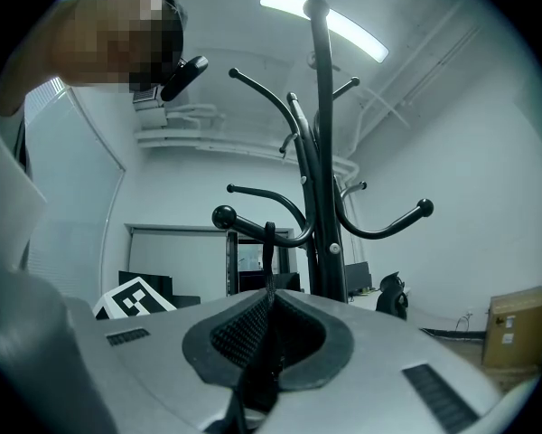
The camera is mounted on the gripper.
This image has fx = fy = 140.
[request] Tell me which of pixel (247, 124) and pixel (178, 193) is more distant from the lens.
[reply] pixel (247, 124)
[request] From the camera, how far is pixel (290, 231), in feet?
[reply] 6
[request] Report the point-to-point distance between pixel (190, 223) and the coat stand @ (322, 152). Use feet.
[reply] 6
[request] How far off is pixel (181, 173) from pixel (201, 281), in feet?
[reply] 5
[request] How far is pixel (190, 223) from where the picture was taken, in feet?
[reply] 5
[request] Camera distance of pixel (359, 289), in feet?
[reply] 6
